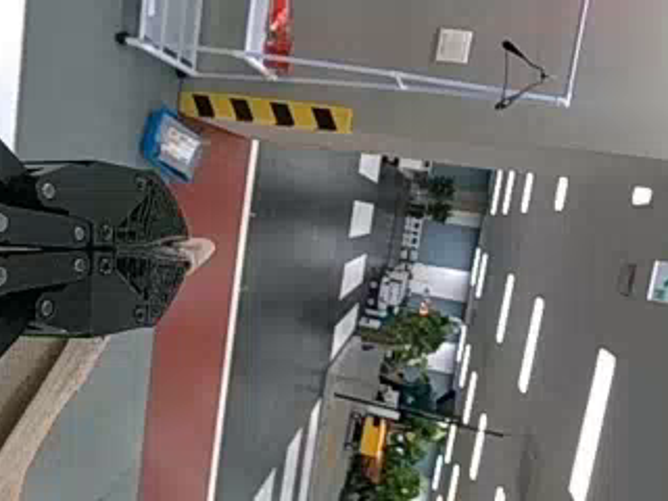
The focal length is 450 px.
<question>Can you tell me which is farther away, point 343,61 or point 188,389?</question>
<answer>point 188,389</answer>
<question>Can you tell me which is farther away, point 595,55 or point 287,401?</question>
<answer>point 287,401</answer>
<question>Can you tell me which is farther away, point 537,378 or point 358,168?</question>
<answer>point 358,168</answer>
